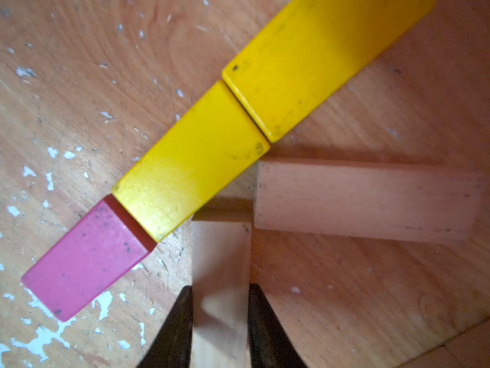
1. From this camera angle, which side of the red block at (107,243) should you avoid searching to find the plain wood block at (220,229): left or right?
left
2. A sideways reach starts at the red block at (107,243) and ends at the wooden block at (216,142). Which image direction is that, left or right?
right
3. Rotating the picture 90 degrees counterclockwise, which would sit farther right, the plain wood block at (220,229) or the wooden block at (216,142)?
the plain wood block
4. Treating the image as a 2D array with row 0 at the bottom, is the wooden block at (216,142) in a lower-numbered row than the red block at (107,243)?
no
